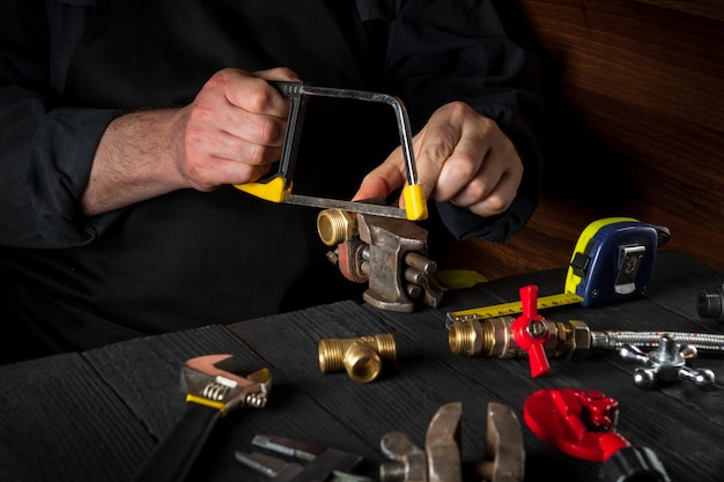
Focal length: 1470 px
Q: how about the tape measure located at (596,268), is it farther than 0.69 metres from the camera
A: yes
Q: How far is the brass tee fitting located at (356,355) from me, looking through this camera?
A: 1.0 metres
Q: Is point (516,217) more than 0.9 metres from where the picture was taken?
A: yes
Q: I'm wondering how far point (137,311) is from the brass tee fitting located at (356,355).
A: 0.4 metres
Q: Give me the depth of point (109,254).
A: 1.3 metres
